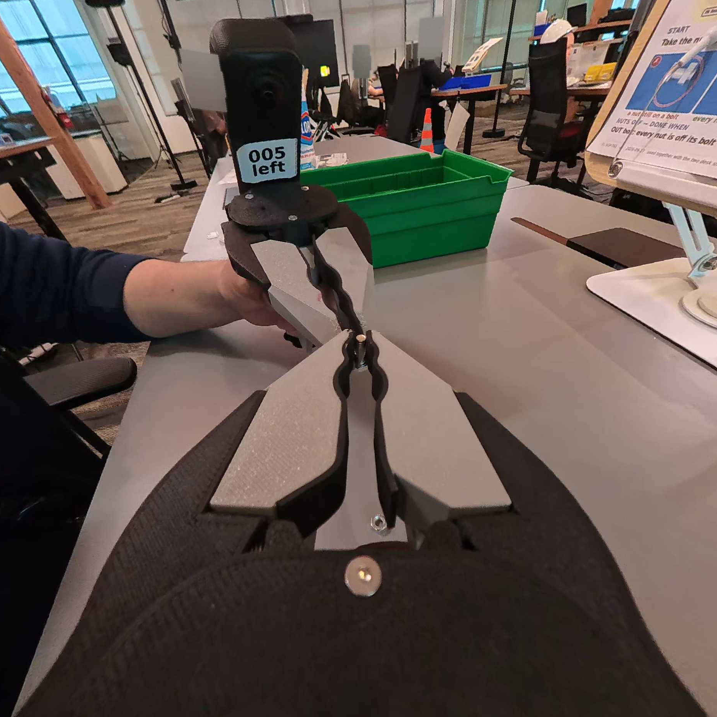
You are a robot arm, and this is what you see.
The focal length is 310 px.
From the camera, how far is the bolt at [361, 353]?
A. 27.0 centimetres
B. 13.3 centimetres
B.
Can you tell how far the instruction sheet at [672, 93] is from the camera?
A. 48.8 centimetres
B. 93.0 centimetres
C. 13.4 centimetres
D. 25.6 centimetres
D.
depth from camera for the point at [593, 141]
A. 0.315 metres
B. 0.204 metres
A.
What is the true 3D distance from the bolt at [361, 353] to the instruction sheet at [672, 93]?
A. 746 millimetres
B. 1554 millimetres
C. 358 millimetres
C.
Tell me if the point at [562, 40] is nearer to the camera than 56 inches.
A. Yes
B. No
B.
